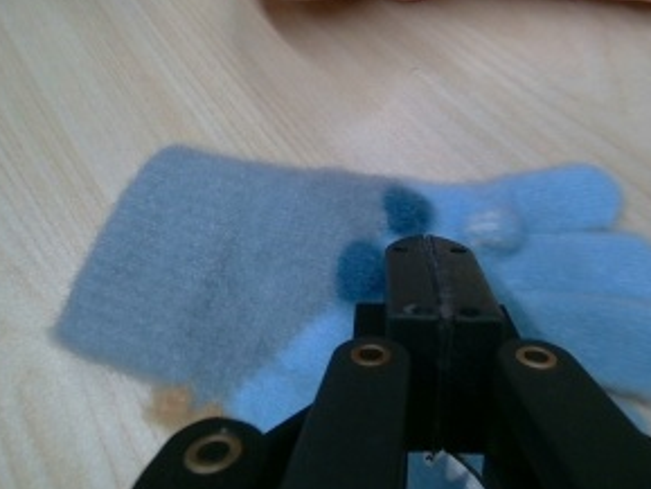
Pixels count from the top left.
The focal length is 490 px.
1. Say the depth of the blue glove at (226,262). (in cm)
12.9cm
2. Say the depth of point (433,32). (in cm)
14.6cm
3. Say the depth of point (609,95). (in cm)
13.0cm
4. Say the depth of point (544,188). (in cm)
12.2cm
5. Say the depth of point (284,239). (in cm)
12.9cm
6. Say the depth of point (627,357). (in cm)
10.2cm
